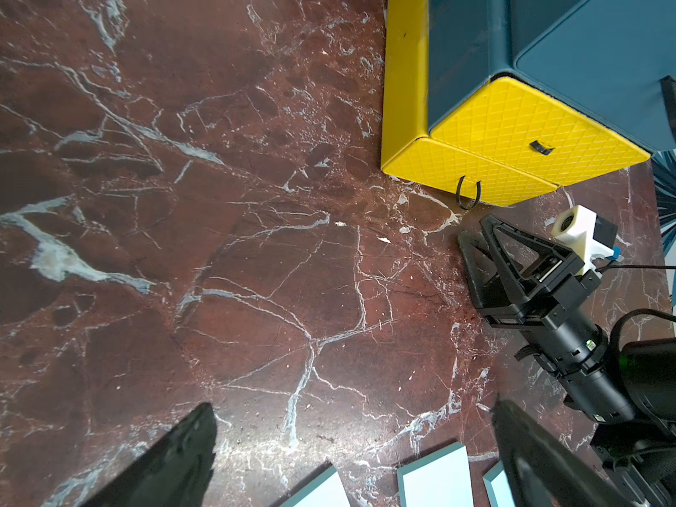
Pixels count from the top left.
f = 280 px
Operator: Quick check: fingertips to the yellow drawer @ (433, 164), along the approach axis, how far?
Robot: 21.6 cm
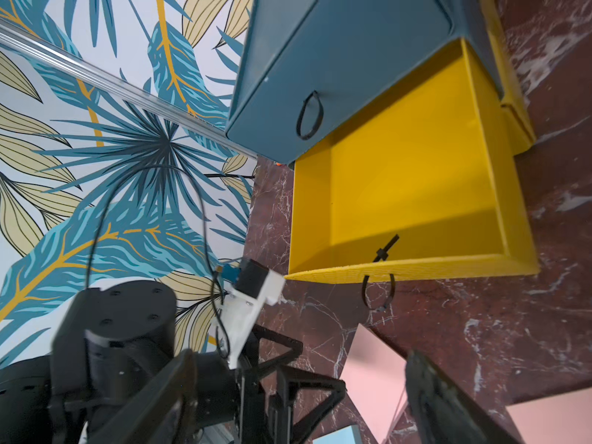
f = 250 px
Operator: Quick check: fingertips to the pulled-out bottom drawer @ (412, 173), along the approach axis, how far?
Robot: 18.4 cm
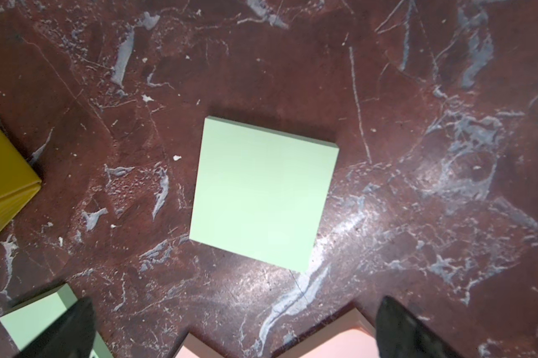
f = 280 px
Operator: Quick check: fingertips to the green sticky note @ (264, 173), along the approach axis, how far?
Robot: 8.2 cm
